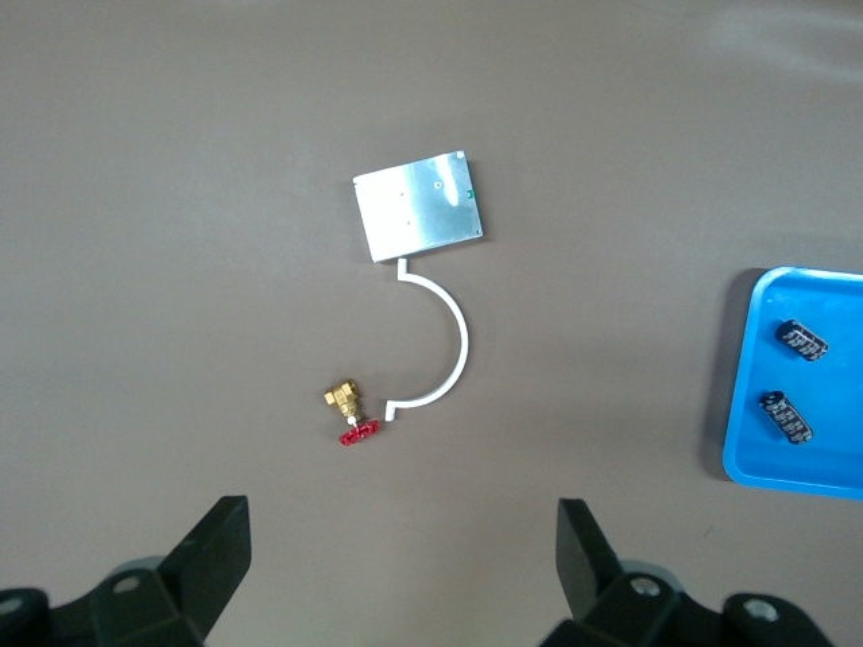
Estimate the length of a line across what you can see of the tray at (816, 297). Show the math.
Physical size ≈ 26.0 cm
Edge pixels: (791, 489), (818, 270)
Apparent size = √((818 − 791)² + (489 − 270)²) = 221 px
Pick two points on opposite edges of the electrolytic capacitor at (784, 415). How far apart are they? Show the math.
Physical size ≈ 7.0 cm
Edge pixels: (767, 394), (805, 441)
Apparent size = √((805 − 767)² + (441 − 394)²) = 60 px
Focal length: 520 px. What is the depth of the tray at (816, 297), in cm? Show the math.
Distance from the camera = focal length × physical size ÷ apparent size = 520 × 26.0 ÷ 221 = 61.2 cm
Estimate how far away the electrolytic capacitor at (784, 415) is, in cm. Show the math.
Distance from the camera = focal length × physical size ÷ apparent size = 520 × 7.0 ÷ 60 = 60.7 cm
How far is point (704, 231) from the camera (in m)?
0.619
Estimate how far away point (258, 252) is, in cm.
64.5
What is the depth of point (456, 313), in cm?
62.0
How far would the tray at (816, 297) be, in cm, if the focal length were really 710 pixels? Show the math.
Distance from the camera = focal length × physical size ÷ apparent size = 710 × 26.0 ÷ 221 = 83.5 cm
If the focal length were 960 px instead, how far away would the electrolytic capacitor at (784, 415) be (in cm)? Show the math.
Distance from the camera = focal length × physical size ÷ apparent size = 960 × 7.0 ÷ 60 = 112.0 cm
